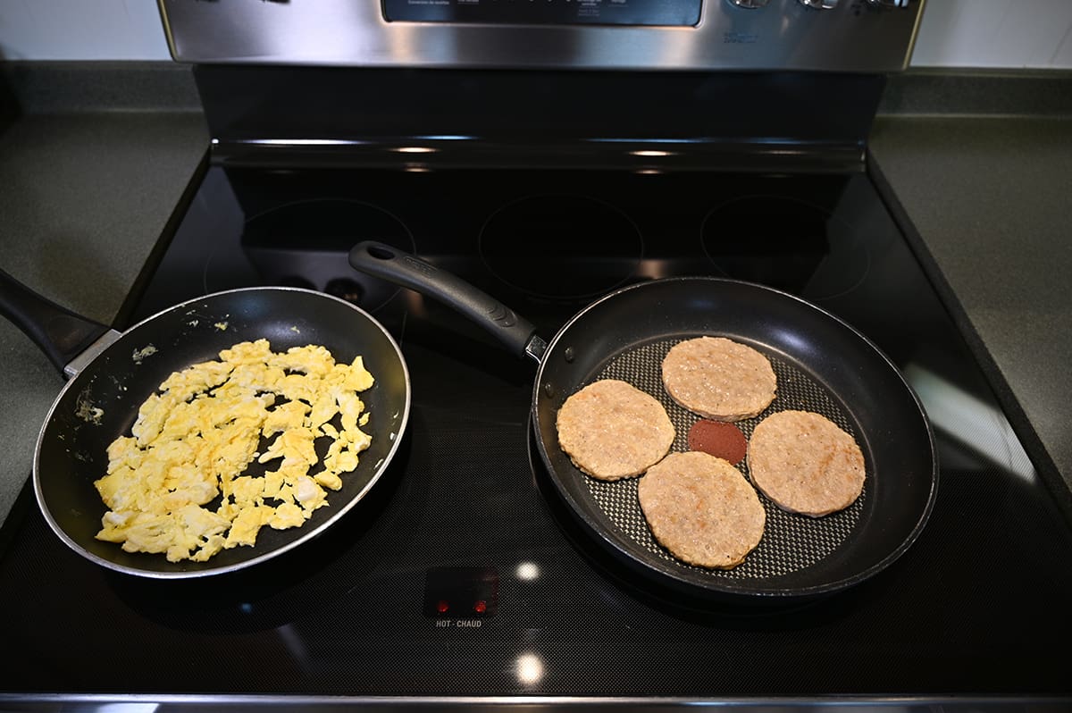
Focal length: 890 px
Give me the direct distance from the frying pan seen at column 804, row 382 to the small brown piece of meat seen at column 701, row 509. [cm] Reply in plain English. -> From the frying pan seen at column 804, row 382 to the small brown piece of meat seen at column 701, row 509 it is 16.6 cm.
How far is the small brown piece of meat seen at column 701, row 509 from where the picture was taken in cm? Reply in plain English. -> The camera's distance to the small brown piece of meat seen at column 701, row 509 comes out to 61.4 cm.
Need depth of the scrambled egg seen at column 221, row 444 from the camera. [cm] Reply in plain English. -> The z-distance from the camera to the scrambled egg seen at column 221, row 444 is 64.3 cm.
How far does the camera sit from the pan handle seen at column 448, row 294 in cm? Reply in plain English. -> The camera is separated from the pan handle seen at column 448, row 294 by 67.8 cm.
